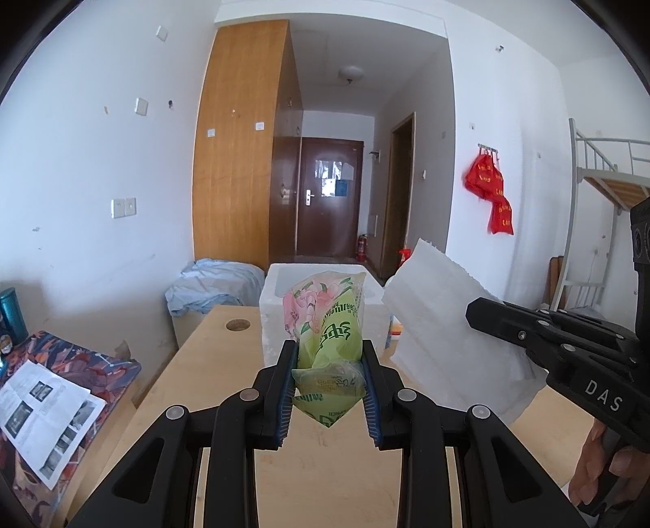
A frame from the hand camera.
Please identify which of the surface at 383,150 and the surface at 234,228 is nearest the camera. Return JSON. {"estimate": "surface at 234,228"}
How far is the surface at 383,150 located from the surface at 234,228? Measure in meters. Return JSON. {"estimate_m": 2.61}
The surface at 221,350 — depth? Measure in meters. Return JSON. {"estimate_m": 0.46}
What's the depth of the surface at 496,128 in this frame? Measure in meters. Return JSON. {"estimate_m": 1.35}
